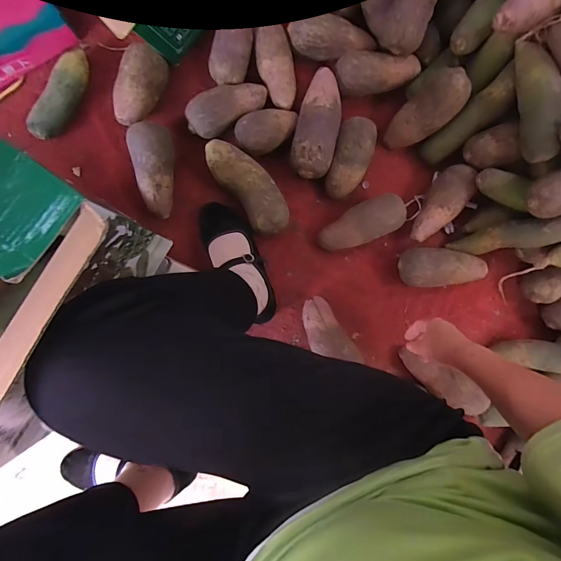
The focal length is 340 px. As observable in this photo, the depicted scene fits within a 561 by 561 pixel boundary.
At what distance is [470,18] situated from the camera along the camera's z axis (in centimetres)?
55.7

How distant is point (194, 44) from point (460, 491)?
757 mm

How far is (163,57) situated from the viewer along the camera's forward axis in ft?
1.963

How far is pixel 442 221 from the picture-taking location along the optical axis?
2.031 ft

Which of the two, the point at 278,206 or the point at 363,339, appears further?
the point at 363,339

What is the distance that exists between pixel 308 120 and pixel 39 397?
0.563 m

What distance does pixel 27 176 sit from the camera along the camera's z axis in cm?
28.8

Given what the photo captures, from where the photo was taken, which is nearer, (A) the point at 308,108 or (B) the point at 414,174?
(A) the point at 308,108

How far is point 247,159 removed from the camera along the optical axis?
1.954 feet

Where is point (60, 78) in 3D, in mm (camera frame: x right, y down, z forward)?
(-393, -361, 602)

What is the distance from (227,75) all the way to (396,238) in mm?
440

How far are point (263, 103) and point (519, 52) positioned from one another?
42.8cm

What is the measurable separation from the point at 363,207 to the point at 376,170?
0.383 ft

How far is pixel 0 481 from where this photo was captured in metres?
0.593

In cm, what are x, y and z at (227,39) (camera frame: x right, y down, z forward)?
(-9.2, -42.0, 58.9)

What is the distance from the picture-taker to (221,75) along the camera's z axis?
620 mm

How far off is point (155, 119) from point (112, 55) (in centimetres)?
14.0

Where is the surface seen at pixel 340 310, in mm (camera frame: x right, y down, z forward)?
(120, 59, 674)

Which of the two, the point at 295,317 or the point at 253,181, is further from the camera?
the point at 295,317

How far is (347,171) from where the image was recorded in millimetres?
617

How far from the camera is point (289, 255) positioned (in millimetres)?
651
